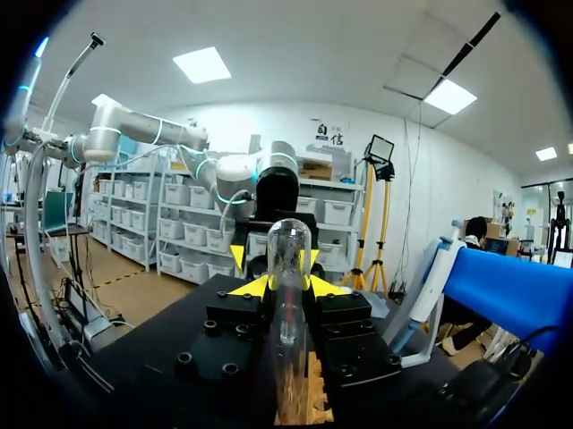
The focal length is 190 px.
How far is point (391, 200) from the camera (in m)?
2.226
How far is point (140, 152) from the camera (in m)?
2.497
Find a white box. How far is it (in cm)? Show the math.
Location: (337, 210)
Edge pixels: (325, 211), (350, 213)
Size in the image = √((350 − 325)² + (213 − 211)²) = 25 px
Real size ≈ 25.1 cm
Depth = focal length × real size ÷ size in the image = 190 × 25.1 ÷ 25 = 190.8 cm
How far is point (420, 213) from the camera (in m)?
2.183
